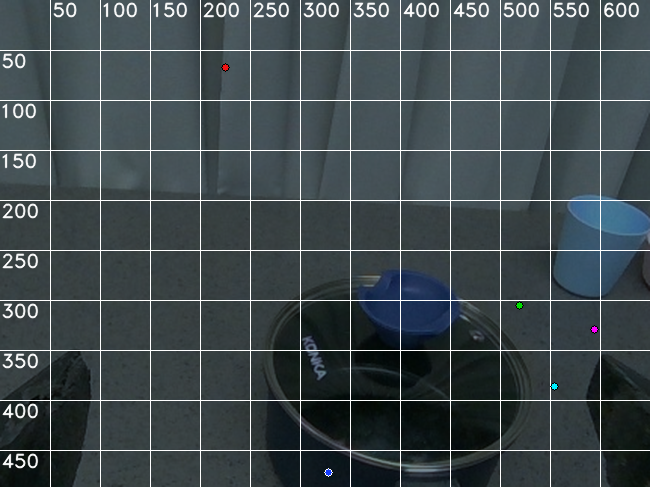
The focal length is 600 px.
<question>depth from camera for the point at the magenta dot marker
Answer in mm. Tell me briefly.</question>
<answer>The depth is 582 mm.</answer>
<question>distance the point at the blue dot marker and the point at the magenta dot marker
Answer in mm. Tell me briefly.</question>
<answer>Close to 355 mm.</answer>
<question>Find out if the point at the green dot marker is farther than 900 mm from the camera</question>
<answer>nope</answer>
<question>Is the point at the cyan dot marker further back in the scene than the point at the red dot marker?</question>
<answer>nope</answer>
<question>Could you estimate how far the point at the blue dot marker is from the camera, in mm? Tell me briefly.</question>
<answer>It's 336 mm away.</answer>
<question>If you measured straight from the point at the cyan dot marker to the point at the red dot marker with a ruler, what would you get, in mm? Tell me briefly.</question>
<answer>About 439 mm.</answer>
